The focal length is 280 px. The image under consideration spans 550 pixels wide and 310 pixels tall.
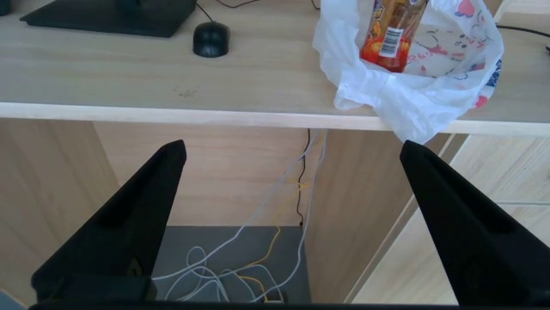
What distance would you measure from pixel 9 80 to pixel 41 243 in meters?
0.520

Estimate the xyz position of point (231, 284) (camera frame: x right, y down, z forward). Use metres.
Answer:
(-0.177, 0.451, 1.061)

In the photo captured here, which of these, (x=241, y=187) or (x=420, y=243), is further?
(x=241, y=187)

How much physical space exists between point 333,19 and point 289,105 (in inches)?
5.10

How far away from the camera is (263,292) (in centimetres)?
105.1

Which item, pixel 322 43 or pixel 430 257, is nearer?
pixel 322 43

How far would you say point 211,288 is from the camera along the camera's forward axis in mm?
1047

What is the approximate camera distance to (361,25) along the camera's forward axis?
35.2 cm

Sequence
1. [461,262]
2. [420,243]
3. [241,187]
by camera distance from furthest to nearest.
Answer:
[241,187] > [420,243] > [461,262]

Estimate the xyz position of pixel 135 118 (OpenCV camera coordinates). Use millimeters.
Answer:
(-150, -47, 293)

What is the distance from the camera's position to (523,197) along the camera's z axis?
439 mm

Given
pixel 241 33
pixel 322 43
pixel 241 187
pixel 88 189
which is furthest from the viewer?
pixel 241 187

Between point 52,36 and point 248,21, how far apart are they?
29.6 cm

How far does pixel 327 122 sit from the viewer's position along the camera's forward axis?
31.0 cm

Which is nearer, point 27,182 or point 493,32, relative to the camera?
point 493,32

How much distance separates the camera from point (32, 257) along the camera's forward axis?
0.636m

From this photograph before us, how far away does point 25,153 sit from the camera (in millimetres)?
595

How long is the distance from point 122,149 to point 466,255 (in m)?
0.974

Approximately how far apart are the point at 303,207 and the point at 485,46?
0.848m

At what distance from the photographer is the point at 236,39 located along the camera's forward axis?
0.440 meters

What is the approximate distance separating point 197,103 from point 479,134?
332 millimetres

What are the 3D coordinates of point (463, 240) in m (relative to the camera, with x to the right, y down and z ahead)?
(0.059, 0.025, 0.092)

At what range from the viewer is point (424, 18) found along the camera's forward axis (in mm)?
445
